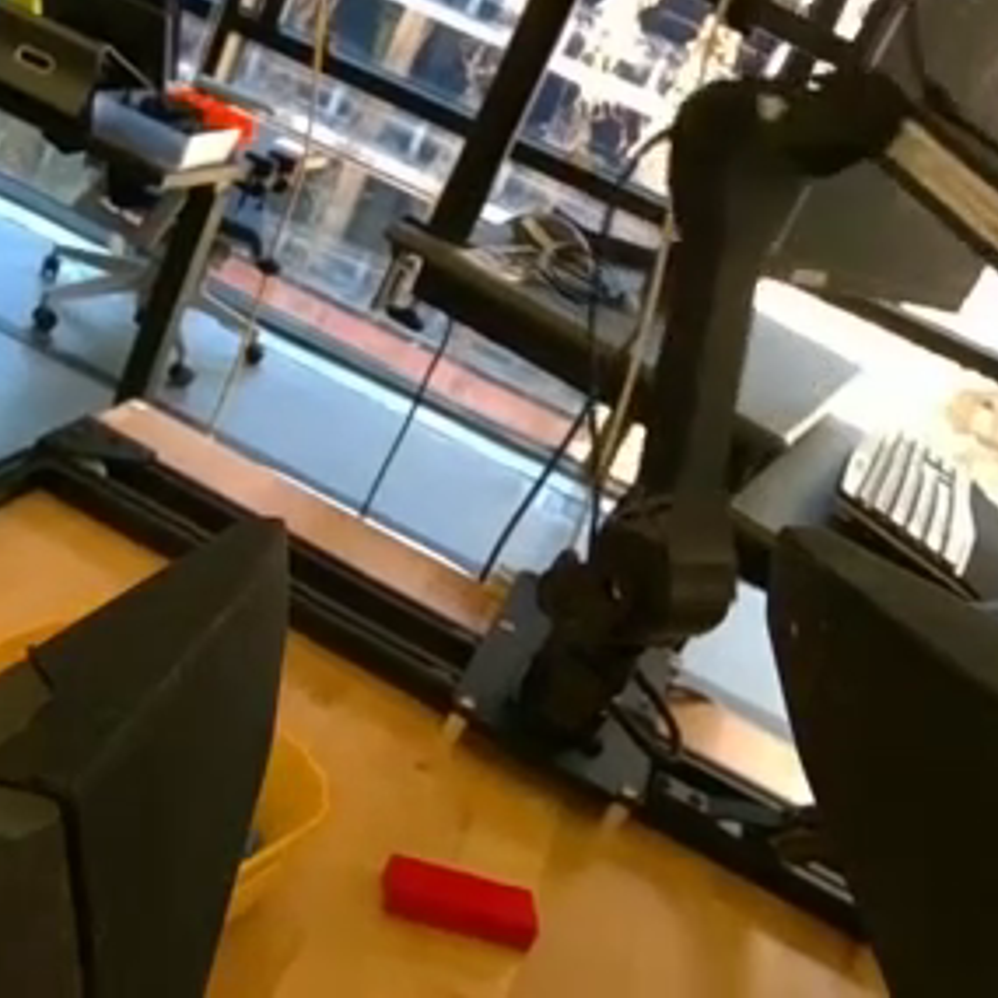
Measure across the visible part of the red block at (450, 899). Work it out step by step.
Actual size ≈ 7.5 cm
Endpoints: (384, 881), (536, 923)
Apparent size = sqrt((536 - 384)^2 + (923 - 881)^2) = 158 px
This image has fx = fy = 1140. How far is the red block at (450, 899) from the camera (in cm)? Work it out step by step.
Depth = focal length * actual size / apparent size = 1140 * 7.5 / 158 = 54.1 cm
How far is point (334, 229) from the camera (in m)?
3.524
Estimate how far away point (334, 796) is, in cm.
58.3
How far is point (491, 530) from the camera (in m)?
2.848
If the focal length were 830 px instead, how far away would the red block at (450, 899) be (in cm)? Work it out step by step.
Depth = focal length * actual size / apparent size = 830 * 7.5 / 158 = 39.4 cm
